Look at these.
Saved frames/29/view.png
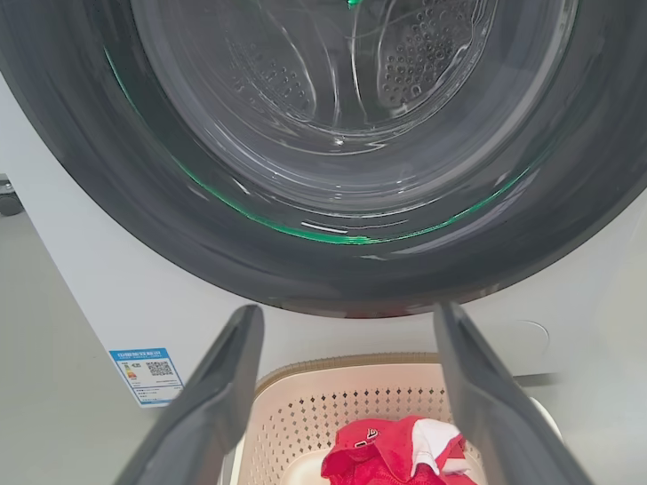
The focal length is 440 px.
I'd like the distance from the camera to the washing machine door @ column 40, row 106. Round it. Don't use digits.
Twelve inches
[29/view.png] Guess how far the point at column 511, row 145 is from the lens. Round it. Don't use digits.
Thirteen inches
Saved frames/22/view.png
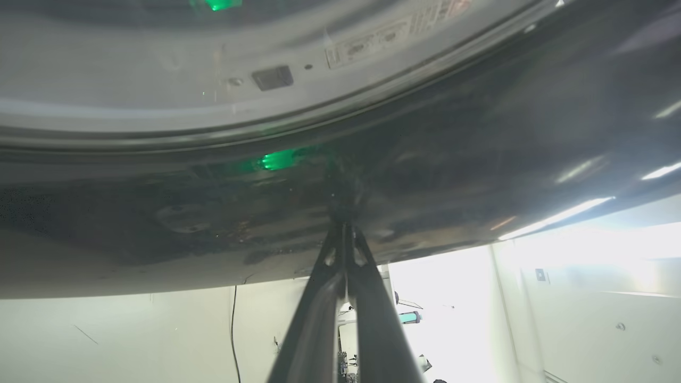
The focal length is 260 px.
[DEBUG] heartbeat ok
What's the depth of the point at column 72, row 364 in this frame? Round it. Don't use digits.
Sixteen inches
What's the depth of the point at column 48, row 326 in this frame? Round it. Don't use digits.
Fifteen inches
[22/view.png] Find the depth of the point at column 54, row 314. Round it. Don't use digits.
Sixteen inches
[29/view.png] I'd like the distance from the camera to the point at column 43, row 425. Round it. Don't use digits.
Twenty-two inches
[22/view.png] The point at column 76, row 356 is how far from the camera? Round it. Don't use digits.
Sixteen inches
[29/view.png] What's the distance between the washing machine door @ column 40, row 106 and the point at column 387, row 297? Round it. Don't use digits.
Twelve inches
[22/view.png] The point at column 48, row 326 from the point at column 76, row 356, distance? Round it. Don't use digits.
Three inches
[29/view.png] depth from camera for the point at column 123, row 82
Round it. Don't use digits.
Thirteen inches
